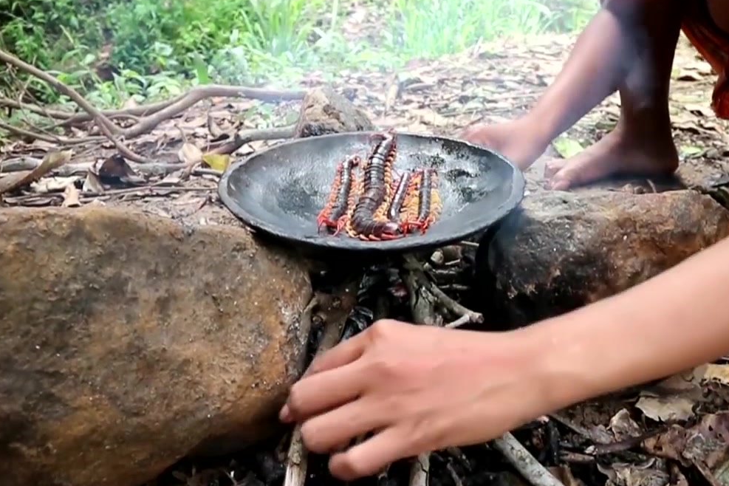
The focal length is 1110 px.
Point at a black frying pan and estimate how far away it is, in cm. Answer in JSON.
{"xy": [309, 177], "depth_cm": 106.2}
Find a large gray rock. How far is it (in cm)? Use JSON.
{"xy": [588, 248], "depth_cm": 92.3}
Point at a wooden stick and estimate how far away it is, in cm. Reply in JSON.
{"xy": [531, 467], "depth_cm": 81.3}
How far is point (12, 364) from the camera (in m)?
0.726
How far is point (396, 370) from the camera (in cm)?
74.3
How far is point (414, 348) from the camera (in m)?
0.754
